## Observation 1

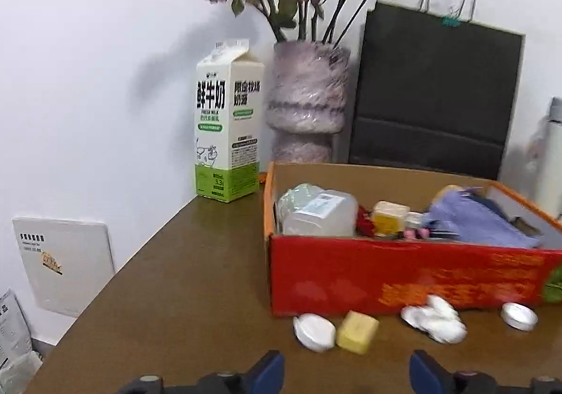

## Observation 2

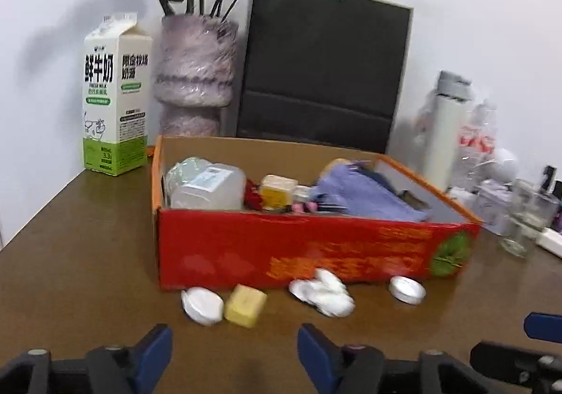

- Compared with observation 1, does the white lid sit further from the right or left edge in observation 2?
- Right
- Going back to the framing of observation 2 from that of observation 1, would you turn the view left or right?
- Right
